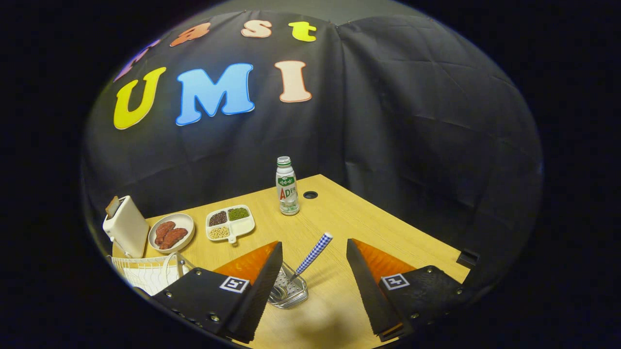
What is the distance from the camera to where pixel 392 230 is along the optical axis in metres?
0.359

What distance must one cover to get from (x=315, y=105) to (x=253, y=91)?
1.026ft

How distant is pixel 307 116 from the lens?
72.0cm

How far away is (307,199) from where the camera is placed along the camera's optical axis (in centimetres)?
54.1

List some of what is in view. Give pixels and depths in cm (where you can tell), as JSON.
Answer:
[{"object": "white wire rack", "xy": [145, 274]}, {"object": "white toaster", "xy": [126, 226]}, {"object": "bottle", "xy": [287, 186], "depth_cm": 40.8}, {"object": "spoon", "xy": [312, 253]}, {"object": "wooden table", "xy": [368, 228], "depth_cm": 38.5}, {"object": "small perforated metal basket", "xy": [290, 290], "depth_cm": 20.5}]

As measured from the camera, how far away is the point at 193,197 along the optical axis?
0.549 metres

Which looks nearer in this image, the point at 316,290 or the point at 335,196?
the point at 316,290

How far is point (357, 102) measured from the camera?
2.338 ft

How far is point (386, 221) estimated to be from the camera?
1.295 ft

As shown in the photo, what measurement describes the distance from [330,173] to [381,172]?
295 millimetres

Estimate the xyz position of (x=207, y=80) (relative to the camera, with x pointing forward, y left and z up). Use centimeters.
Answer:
(40.8, 44.8, 48.0)

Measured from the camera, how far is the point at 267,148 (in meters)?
0.681

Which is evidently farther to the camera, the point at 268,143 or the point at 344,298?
the point at 268,143

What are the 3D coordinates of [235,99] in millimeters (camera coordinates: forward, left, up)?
(525, 336, 393)

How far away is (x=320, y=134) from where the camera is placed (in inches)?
31.11

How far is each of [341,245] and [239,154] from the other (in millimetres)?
568

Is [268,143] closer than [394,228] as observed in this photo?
No

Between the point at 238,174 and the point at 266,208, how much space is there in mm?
274
